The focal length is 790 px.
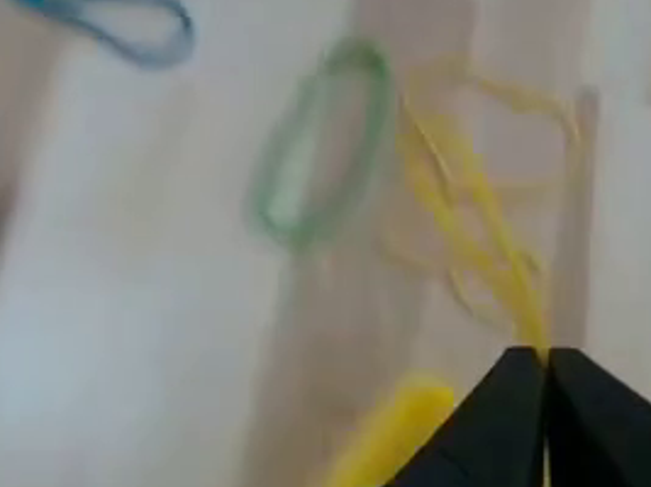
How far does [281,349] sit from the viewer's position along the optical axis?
0.27 m

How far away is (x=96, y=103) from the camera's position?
285 millimetres

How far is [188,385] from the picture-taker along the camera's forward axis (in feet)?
0.87

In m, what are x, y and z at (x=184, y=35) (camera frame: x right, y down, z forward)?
(-0.047, -0.073, 0.290)

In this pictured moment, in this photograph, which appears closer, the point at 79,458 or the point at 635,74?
the point at 79,458

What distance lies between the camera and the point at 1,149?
28.1cm

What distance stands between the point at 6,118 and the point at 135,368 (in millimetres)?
94

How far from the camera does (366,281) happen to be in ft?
0.89

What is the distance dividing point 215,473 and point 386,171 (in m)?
0.11

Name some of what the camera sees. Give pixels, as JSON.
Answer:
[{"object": "thin yellow band", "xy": [479, 242]}]

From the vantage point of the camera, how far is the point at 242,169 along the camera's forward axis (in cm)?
28.0

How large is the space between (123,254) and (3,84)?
0.07m

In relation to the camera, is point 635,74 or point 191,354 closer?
point 191,354

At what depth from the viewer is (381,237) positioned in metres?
0.27

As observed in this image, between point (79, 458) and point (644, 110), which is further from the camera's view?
point (644, 110)

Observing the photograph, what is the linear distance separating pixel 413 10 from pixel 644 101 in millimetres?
94

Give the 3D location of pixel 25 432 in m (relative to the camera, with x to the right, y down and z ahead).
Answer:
(-0.089, 0.058, 0.261)

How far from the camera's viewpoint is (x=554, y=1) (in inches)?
11.59
